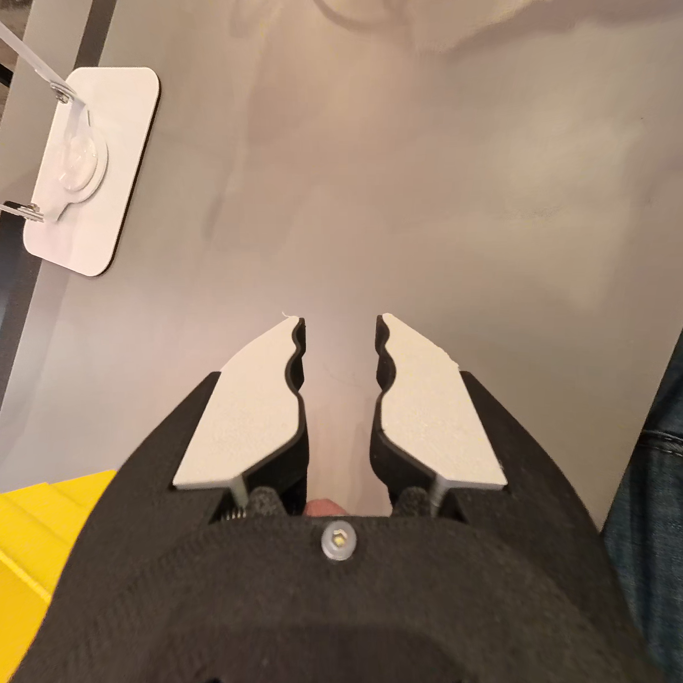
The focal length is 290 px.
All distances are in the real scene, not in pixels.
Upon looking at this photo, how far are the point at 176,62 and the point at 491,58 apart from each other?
0.30m

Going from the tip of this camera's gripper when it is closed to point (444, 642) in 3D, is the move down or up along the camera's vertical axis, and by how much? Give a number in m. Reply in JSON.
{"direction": "down", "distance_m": 0.051}

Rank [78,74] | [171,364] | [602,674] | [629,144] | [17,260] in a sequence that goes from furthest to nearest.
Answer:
[17,260]
[78,74]
[171,364]
[629,144]
[602,674]

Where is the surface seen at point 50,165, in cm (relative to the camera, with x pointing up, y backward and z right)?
(21.0, -34.3, -34.8)

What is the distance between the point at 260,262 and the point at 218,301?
0.172 feet

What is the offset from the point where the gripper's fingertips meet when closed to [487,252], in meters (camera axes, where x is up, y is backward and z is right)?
(0.048, -0.044, 0.095)

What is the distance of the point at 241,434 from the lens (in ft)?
0.24

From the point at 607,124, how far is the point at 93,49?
1.727 ft

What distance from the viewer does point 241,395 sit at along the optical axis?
8.3 centimetres

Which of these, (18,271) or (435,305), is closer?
(435,305)

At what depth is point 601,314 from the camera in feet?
0.54

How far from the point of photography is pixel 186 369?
263 millimetres

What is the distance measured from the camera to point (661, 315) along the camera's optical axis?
15.6cm

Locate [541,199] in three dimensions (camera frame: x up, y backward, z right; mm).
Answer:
(88, -178, 124)

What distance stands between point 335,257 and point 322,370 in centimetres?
8.8

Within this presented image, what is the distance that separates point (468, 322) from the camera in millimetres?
188

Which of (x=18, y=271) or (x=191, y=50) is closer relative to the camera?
(x=191, y=50)

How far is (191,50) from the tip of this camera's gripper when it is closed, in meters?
0.35

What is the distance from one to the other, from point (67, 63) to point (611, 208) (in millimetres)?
592

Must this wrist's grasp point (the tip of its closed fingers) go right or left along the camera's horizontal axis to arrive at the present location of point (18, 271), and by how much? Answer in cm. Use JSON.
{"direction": "left", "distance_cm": 40.7}

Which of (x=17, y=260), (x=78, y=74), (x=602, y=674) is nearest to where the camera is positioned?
(x=602, y=674)

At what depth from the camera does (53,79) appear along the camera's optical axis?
0.969ft

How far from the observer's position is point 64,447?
0.31 m

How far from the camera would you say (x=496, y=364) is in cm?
18.1

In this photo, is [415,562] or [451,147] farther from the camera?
[451,147]

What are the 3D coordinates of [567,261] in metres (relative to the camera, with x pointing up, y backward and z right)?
(0.048, -0.172, 0.135)

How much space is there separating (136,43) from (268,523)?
492mm
